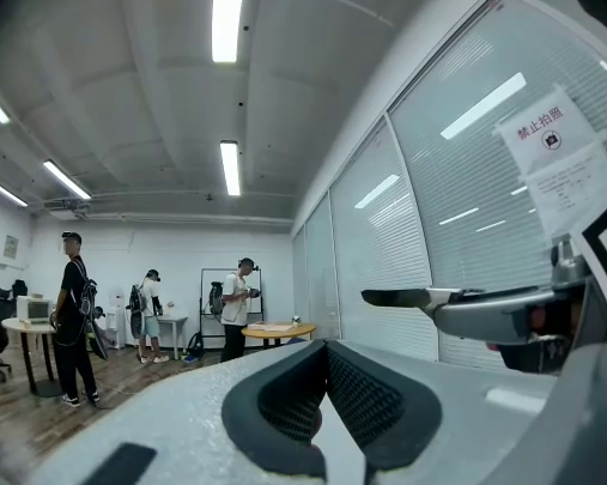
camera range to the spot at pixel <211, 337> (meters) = 3.3
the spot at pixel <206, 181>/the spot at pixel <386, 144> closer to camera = spot at pixel <386, 144>
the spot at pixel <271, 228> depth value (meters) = 4.3
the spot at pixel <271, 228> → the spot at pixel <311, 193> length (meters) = 1.8
